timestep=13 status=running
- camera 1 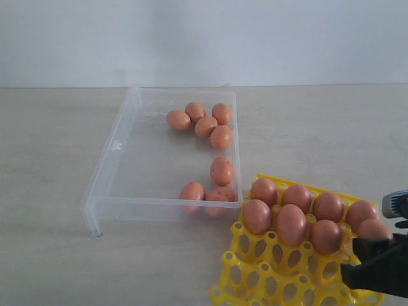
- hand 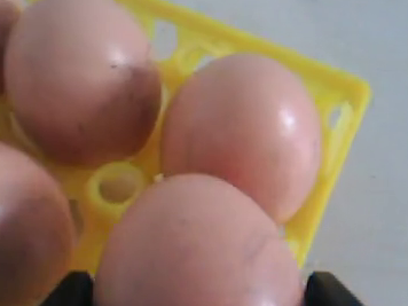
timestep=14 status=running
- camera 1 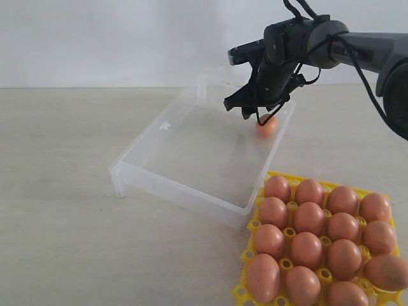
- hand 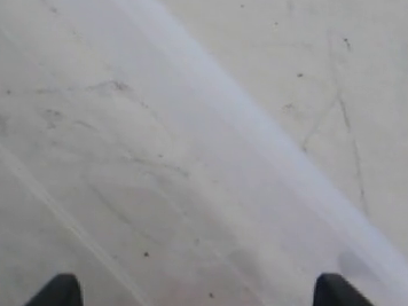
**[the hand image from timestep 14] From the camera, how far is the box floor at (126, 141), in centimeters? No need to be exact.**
I'd say 17 centimeters.

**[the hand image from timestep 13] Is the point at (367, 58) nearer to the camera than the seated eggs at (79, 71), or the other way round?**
The seated eggs at (79, 71), I think.

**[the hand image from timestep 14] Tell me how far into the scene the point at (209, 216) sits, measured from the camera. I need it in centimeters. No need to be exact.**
It's 17 centimeters away.

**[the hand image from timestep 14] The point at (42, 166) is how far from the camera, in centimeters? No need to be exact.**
Its depth is about 16 centimeters.

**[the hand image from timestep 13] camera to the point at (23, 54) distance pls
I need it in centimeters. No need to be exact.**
Depth: 14 centimeters.

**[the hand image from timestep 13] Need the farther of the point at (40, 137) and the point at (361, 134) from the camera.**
The point at (361, 134).

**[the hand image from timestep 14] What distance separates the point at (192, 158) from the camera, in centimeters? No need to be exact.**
Estimated at 17 centimeters.

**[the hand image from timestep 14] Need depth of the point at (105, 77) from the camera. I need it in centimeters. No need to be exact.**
Around 17 centimeters.

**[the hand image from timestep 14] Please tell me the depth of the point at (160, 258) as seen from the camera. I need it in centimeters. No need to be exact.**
Estimated at 16 centimeters.

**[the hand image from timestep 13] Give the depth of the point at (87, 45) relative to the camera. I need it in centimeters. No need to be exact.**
Looks like 14 centimeters.

